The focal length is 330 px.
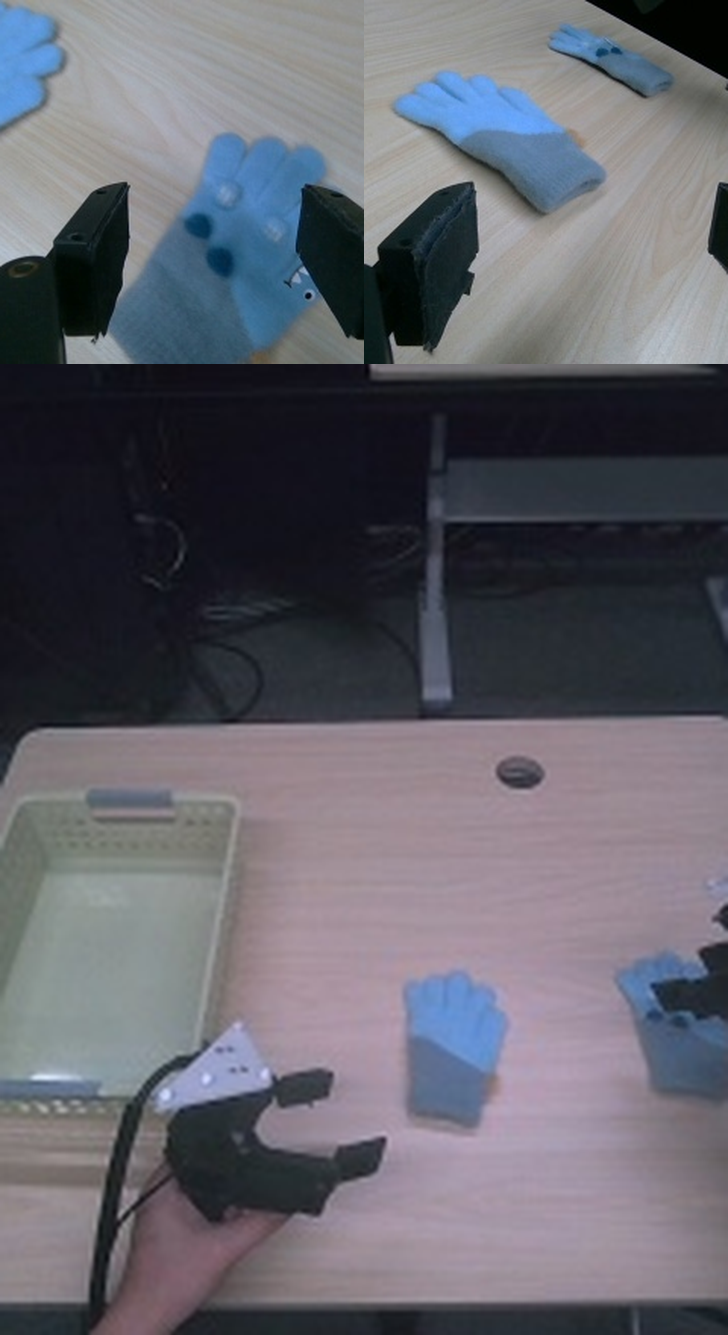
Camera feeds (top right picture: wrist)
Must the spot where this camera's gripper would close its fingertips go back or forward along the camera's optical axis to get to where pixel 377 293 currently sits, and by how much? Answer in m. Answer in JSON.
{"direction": "back", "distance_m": 0.054}

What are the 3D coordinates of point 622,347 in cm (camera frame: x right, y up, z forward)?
(3.4, -7.3, 14.2)

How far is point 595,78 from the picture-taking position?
0.316 meters

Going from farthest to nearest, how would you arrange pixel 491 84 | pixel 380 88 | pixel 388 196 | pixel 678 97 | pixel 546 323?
pixel 678 97 → pixel 491 84 → pixel 380 88 → pixel 388 196 → pixel 546 323

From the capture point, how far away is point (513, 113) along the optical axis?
0.731ft

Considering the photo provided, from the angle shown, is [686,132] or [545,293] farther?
[686,132]

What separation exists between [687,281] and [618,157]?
9.9 cm

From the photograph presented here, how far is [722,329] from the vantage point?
16.0 centimetres

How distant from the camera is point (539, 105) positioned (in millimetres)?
257

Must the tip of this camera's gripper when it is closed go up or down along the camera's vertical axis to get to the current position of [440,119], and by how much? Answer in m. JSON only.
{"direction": "up", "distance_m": 0.045}

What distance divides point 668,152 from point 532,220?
14.0 centimetres

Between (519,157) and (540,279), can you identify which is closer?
(540,279)

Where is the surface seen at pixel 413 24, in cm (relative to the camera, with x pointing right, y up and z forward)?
(-11.4, 13.6, 29.1)

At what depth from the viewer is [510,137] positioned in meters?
0.195

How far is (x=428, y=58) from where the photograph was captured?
26.1 centimetres

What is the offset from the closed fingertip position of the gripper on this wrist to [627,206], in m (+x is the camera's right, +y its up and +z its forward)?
(0.035, -0.008, 0.091)

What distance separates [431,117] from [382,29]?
12.6cm

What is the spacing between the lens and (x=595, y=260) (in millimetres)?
171

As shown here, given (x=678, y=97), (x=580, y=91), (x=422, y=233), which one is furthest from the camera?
(x=678, y=97)

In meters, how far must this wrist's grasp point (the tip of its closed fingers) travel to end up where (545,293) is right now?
0.061

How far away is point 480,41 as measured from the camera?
30.3 cm

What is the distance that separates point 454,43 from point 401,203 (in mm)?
180

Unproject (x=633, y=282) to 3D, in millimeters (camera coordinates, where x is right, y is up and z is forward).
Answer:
(45, -52, 167)

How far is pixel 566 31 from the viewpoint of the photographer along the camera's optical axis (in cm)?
36.0

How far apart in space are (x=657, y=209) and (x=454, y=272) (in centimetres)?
15.9

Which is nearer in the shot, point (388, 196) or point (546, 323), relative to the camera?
point (546, 323)

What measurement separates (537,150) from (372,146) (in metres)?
0.091
